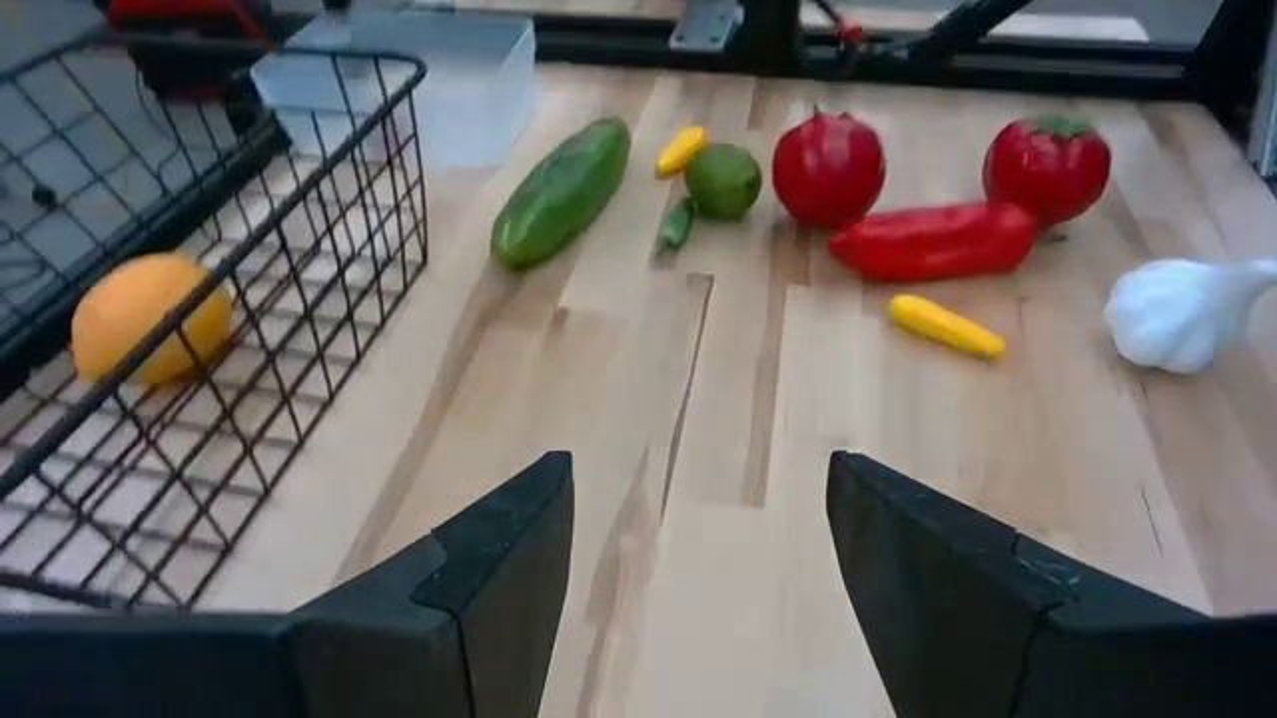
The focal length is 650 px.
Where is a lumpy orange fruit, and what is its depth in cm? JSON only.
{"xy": [122, 310], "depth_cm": 31.7}
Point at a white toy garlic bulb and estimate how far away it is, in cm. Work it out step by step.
Pixel: (1178, 312)
Edge pixels: (1191, 262), (1191, 371)
Size in the image = 371 - 262 = 109 px
Physical size ≈ 5.5 cm
Depth = focal length * physical size / size in the image = 650 * 5.5 / 109 = 32.8 cm
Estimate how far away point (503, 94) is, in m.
0.48
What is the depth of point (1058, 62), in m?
0.55
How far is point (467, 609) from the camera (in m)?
0.06
